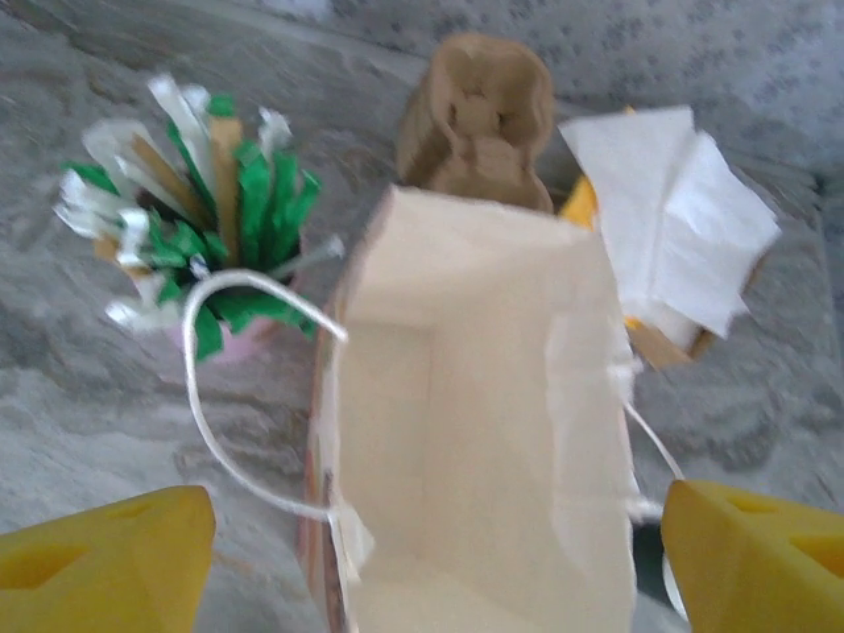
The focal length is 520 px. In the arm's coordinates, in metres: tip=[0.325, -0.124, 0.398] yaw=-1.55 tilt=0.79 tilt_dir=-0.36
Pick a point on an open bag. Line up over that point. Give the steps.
Open bag: at (475, 397)
Where the gripper would land: (333, 486)
Error right in the image: about 0.128 m
Error up in the image: about 0.056 m
Image right, in the arm's axes = (cos(yaw), sin(yaw)) = (cos(-1.55), sin(-1.55)) = (0.021, -1.000)
Image up, in the arm's axes = (-sin(yaw), cos(yaw)) = (1.000, 0.021)
Move = error right * image right + error up * image up = 0.128 * (0.021, -1.000) + 0.056 * (1.000, 0.021) = (0.059, -0.127) m
New position = tip + move = (0.325, -0.124) + (0.059, -0.127) = (0.384, -0.251) m
Length of the move = sqrt(0.059^2 + (-0.127)^2) = 0.140 m
Already lined up (within 0.02 m)? 0.140 >= 0.02, so no
